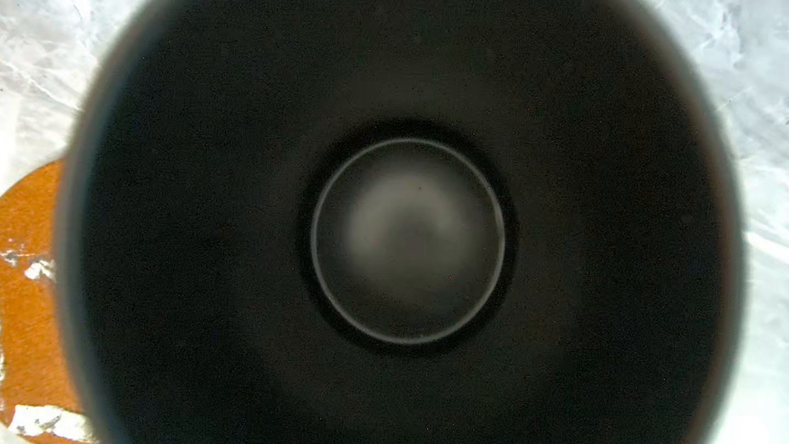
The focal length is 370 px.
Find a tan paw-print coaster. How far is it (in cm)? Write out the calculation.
Position in the image: (5, 284)
Endpoints: (1, 196), (34, 443)
Size in the image = √((34 - 1)² + (443 - 196)²) = 249 px
Real size ≈ 8.9 cm
Distance from the camera = focal length × real size / size in the image = 370 × 8.9 / 249 = 13.2 cm
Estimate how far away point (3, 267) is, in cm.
14.2
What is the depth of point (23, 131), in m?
0.16
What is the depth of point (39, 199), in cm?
14.4
